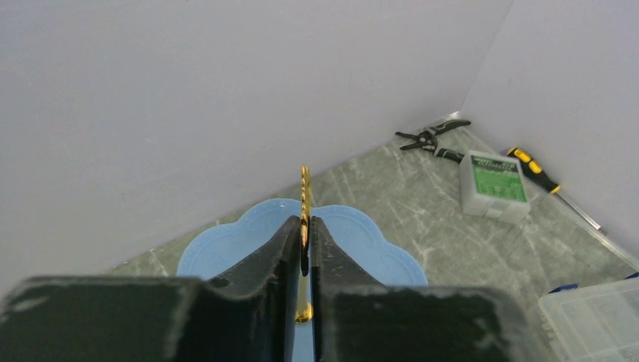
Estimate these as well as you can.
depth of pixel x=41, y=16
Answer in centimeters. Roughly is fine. 22 cm.
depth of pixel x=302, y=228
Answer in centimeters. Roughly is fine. 12 cm.
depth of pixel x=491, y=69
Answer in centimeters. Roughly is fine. 59 cm.
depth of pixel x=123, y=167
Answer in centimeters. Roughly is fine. 34 cm.
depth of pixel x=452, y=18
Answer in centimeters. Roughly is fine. 47 cm.
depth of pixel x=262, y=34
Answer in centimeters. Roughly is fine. 33 cm.
